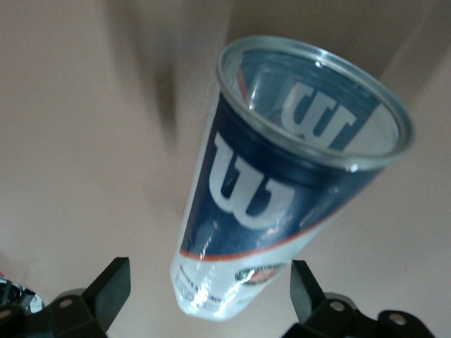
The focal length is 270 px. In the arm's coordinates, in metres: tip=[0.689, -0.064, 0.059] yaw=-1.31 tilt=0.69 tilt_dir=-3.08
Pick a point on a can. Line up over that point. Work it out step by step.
Can: pixel (304, 128)
Where the gripper would land: (210, 275)
Error right in the picture ~ 0.043 m
Error up in the picture ~ 0.083 m
Picture right, in the arm's axes = (cos(yaw), sin(yaw)) = (cos(-1.31), sin(-1.31)) = (0.258, -0.966)
Picture up, in the arm's axes = (-sin(yaw), cos(yaw)) = (0.966, 0.258)
Move = error right * picture right + error up * picture up = 0.043 * (0.258, -0.966) + 0.083 * (0.966, 0.258) = (0.091, -0.020) m
Goal = tip + move = (0.689, -0.064) + (0.091, -0.020) = (0.780, -0.084) m
Distance to move = sqrt(0.091**2 + (-0.020)**2) = 0.093 m
Lined up before the move (within 0.02 m)? 0.093 >= 0.02, so no
